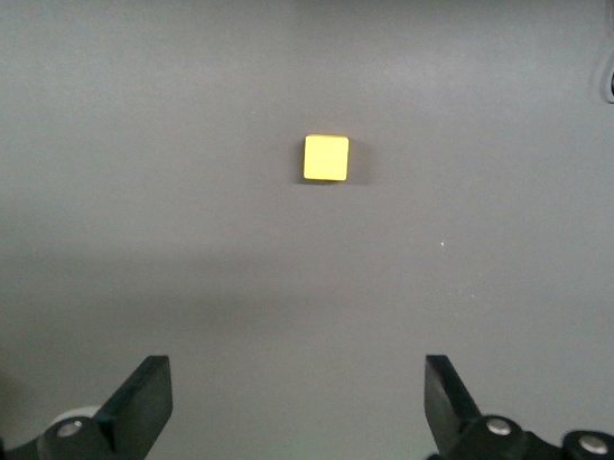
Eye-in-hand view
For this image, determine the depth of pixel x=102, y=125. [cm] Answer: 56.5
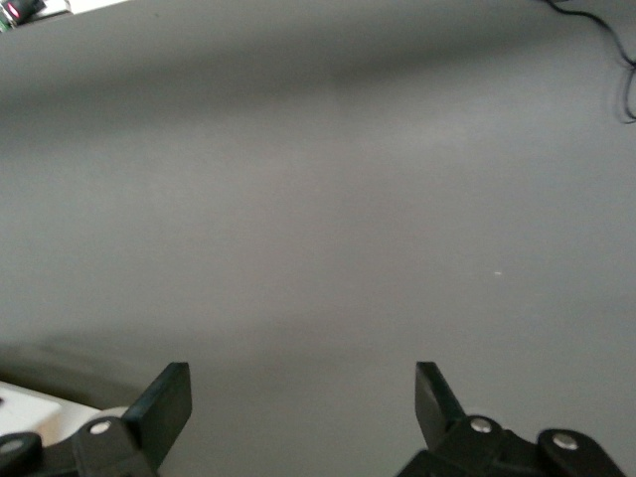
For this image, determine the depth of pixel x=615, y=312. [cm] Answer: 56.3
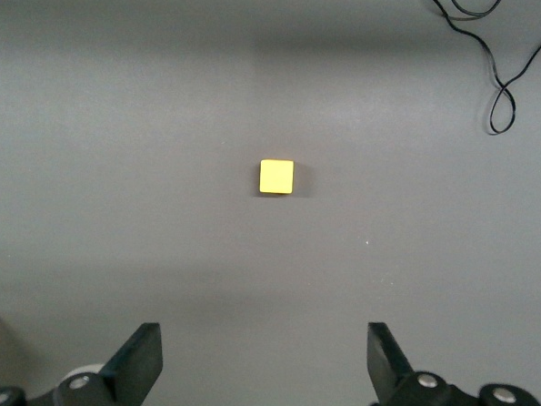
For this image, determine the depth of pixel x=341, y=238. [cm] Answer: 60.7
